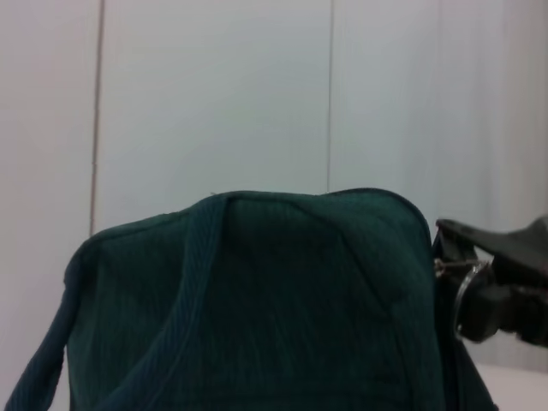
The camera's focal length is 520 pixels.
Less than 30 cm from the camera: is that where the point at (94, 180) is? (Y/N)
N

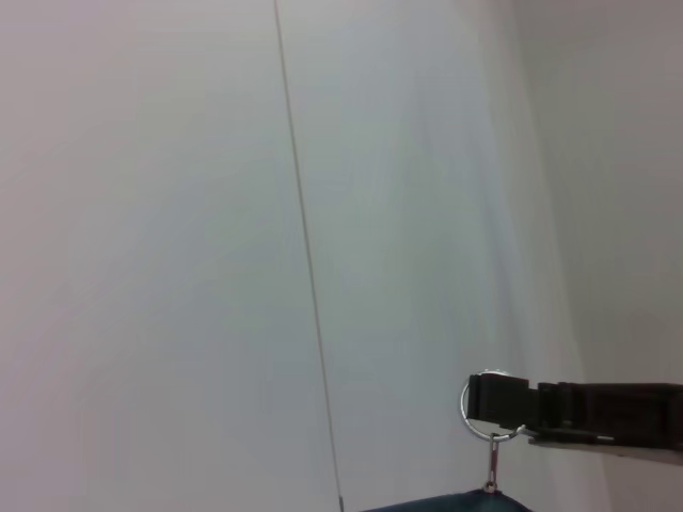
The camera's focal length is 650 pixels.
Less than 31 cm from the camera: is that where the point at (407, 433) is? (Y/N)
N

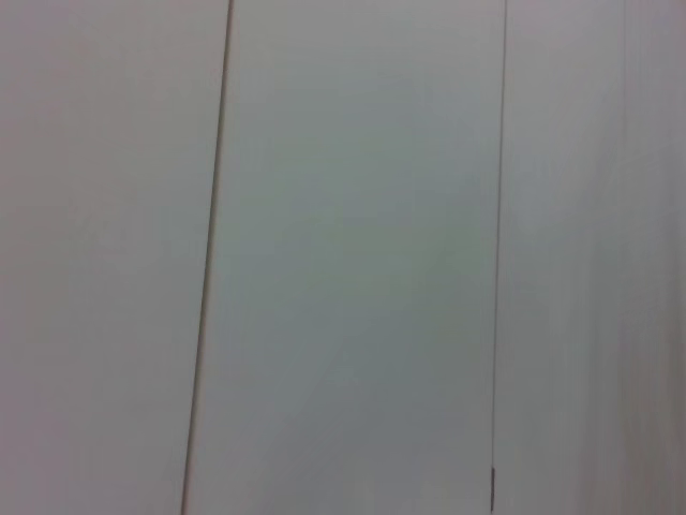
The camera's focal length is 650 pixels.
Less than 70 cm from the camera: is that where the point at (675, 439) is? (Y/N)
N

